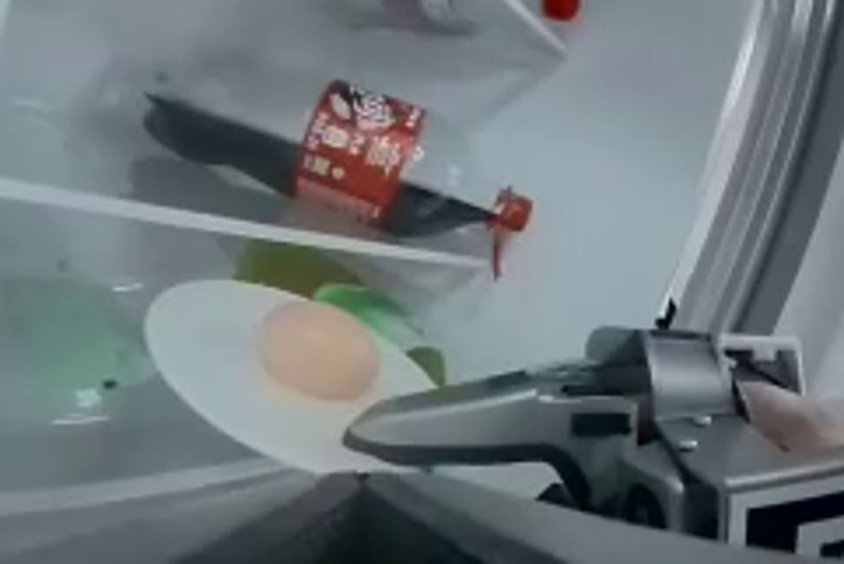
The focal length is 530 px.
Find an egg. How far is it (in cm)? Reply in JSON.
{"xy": [313, 352], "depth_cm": 23.3}
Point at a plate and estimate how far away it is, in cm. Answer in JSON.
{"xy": [204, 327], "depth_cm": 24.1}
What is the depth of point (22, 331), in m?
0.36
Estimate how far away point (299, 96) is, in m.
0.40
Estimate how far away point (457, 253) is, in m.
0.44
